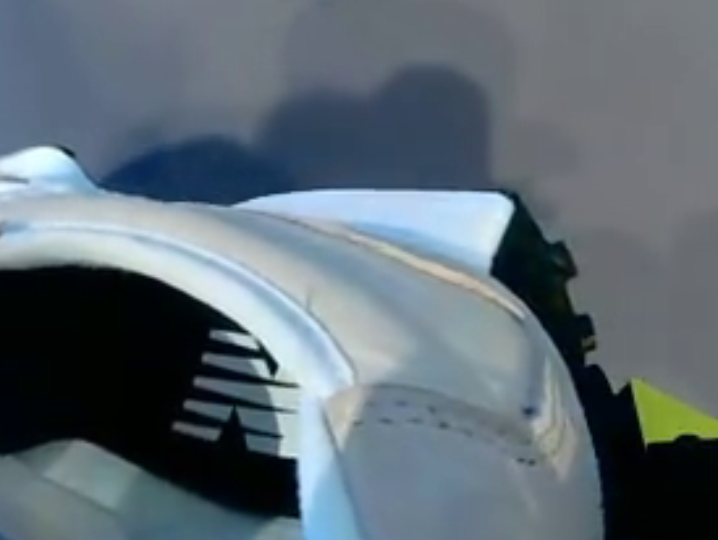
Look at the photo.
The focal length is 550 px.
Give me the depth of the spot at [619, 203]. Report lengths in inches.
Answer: 12.3 inches
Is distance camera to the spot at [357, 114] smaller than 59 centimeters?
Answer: Yes
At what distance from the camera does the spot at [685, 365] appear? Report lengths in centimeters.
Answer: 34.3 centimeters
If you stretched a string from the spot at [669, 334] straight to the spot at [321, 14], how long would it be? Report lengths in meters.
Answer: 0.312 meters
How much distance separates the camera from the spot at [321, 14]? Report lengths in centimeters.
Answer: 30.6 centimeters
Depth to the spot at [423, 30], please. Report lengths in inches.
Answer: 11.8 inches
